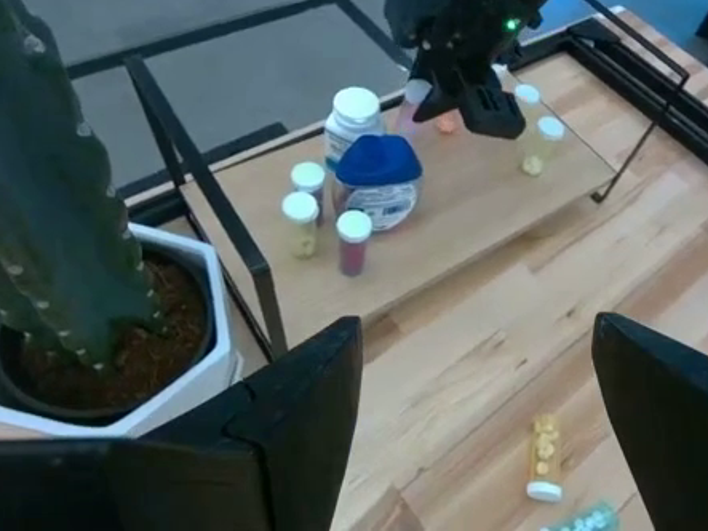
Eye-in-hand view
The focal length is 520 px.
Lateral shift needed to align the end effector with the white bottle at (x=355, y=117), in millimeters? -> 74 millimeters left
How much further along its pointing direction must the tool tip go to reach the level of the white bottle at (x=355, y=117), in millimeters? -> approximately 349 millimeters
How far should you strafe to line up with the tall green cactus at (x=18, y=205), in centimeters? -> 14.4 centimeters left
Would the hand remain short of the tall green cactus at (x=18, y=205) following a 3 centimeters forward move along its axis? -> yep
